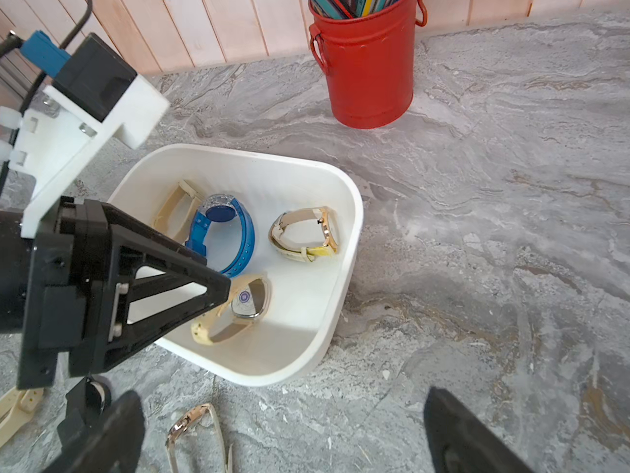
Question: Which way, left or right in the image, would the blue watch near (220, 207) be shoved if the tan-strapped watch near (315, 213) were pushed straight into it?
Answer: Left

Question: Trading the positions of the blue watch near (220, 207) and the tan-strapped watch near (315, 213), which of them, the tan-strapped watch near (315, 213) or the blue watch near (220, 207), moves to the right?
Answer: The blue watch

